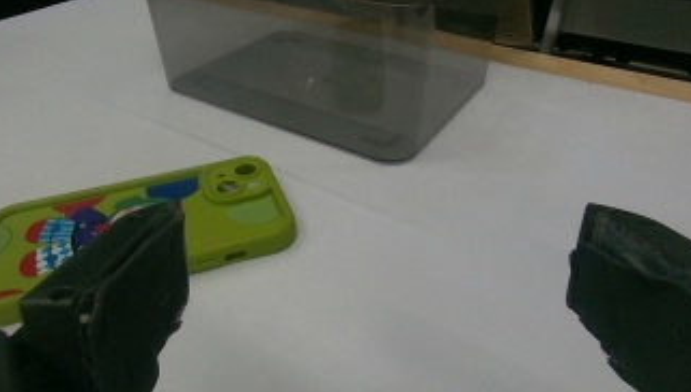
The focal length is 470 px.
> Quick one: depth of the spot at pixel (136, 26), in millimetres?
Roughly 501 millimetres
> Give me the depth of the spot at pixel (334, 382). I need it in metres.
Roughly 0.18 metres
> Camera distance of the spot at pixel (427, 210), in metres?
Roughly 0.26 metres
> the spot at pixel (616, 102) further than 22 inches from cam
No
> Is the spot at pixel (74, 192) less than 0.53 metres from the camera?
Yes
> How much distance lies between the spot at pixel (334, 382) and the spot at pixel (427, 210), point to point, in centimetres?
Roughly 12 centimetres
